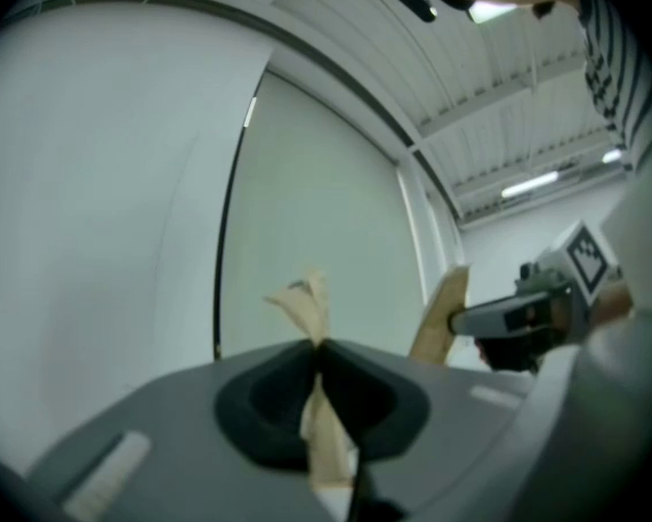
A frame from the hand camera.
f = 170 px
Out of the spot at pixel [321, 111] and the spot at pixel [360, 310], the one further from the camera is the spot at pixel [321, 111].
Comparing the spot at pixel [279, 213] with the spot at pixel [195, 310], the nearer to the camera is the spot at pixel [195, 310].
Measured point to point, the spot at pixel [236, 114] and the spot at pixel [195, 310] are 476 millimetres apart.
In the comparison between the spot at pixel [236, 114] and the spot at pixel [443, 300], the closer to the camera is the spot at pixel [443, 300].
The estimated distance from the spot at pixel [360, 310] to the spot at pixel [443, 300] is 607 millimetres.
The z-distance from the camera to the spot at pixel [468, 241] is 3500 millimetres.
